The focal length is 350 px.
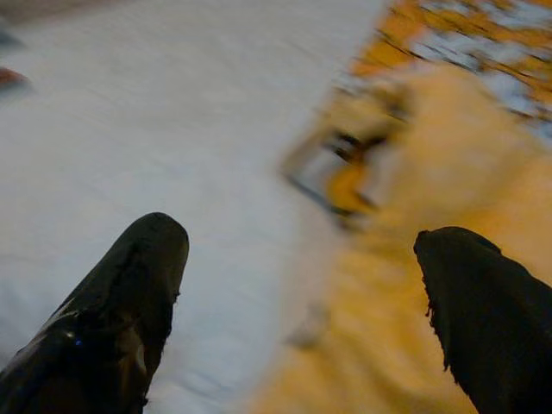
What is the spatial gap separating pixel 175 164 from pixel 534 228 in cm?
34.9

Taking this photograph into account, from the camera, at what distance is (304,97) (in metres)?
0.532

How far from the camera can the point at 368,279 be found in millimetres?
248

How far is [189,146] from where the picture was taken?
0.441 metres

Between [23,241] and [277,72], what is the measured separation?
44.8cm

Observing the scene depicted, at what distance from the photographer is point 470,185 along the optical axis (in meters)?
0.217

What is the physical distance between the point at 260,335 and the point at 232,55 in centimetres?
56.2

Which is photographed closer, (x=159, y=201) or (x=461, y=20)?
(x=159, y=201)

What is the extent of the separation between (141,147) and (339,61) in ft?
1.291

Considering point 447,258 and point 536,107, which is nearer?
point 447,258

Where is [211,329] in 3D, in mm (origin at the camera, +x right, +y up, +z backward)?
(-48, -98, -272)

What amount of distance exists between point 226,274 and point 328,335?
10.8cm

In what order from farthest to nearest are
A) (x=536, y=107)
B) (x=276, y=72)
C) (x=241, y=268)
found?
(x=276, y=72)
(x=536, y=107)
(x=241, y=268)

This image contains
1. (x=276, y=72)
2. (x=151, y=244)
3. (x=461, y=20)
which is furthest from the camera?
(x=461, y=20)

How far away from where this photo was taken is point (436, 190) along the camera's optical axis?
0.750 feet

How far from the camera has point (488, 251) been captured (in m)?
0.081

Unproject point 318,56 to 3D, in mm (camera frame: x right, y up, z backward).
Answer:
(85, 278, -657)

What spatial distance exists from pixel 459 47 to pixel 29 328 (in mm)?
778

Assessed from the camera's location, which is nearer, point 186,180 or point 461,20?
point 186,180

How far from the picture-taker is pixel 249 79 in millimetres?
585

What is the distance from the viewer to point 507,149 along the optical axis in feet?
0.700

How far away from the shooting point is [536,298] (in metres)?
0.065

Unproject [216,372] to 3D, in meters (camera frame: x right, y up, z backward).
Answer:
(-0.042, -0.123, -0.256)
